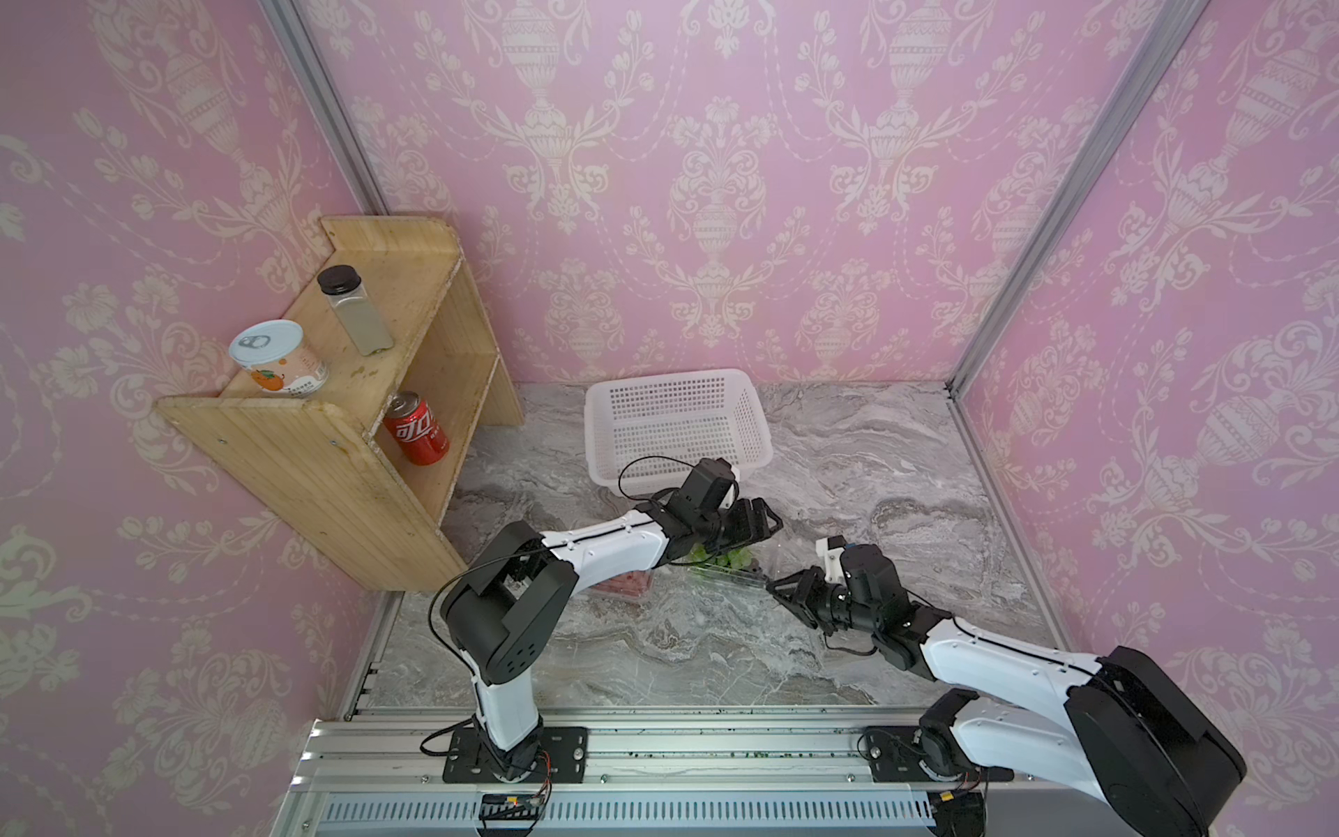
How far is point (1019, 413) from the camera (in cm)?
105.7
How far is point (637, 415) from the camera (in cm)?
113.9
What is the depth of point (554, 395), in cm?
121.7
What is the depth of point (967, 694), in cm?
67.2
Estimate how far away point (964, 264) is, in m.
1.020
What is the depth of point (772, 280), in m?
1.038
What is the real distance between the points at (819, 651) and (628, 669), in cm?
31.3
